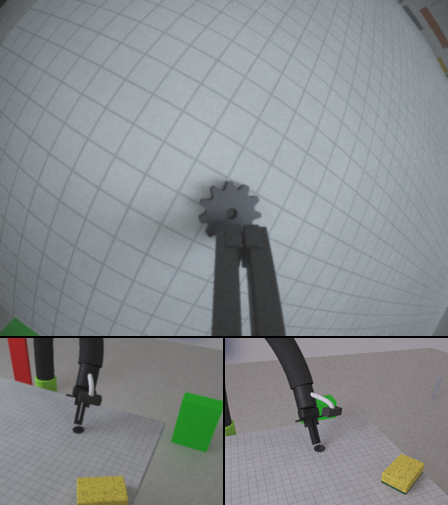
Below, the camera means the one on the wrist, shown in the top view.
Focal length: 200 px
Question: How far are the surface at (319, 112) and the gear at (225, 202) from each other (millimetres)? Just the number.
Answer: 98

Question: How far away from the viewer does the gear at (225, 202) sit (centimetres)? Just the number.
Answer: 11.3

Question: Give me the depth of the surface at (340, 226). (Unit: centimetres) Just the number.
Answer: 14.3

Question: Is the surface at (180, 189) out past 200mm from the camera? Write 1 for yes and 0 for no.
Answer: 0

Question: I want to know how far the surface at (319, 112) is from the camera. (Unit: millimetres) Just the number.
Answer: 140

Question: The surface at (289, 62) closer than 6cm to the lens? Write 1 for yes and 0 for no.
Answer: 0

